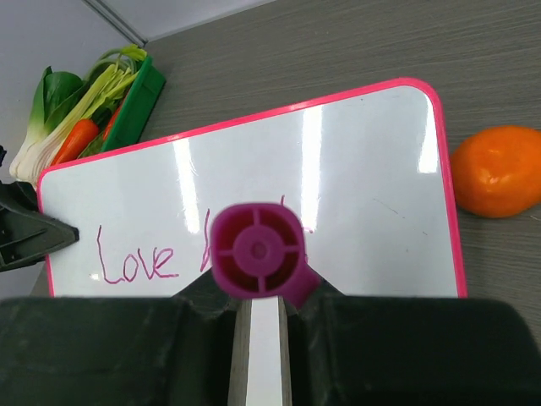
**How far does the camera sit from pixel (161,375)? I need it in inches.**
1.2 in

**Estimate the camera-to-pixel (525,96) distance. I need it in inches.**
12.7 in

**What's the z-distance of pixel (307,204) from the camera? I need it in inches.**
9.6 in

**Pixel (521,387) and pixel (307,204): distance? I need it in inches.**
8.5 in

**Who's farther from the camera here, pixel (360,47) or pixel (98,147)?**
pixel (98,147)

